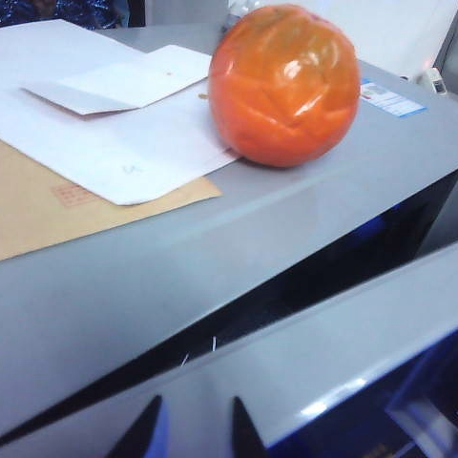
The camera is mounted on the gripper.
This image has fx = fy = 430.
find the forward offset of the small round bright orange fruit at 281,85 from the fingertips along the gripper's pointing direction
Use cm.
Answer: around 12.9 centimeters
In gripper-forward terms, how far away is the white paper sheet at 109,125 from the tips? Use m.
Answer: around 0.164 meters
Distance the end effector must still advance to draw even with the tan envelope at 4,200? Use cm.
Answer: around 9.0 centimeters
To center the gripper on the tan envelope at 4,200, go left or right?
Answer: left
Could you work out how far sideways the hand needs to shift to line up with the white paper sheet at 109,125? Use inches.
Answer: 2.4 inches left
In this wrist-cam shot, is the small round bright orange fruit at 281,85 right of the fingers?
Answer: yes
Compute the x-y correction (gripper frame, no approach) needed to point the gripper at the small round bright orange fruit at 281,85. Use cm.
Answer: 2.6 centimeters right, 4.3 centimeters up
